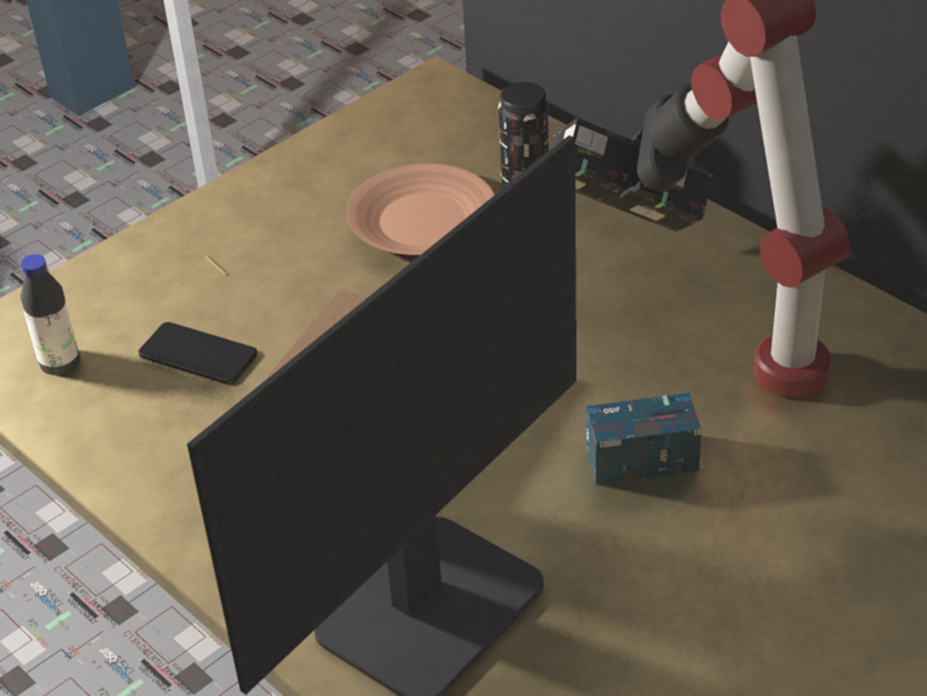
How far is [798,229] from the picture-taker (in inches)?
77.54

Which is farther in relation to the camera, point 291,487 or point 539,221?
point 539,221

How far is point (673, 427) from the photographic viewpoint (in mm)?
1985

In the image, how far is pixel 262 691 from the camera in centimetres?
293.1

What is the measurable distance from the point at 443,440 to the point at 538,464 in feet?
1.026

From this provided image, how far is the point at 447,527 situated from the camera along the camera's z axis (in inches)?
77.34

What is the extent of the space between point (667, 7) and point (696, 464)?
71.1 cm

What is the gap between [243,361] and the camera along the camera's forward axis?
2195mm

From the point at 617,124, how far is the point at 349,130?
40.0 centimetres

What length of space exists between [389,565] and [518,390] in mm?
230

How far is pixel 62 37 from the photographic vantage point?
4119 mm

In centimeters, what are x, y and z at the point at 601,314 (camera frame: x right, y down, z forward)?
(17.8, -4.3, 224.2)

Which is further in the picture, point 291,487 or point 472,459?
point 472,459

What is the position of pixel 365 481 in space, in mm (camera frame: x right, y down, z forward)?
(-94, 128, 1665)

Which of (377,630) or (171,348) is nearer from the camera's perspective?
(377,630)

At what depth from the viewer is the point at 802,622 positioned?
1852 millimetres

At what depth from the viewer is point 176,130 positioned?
420.0 cm
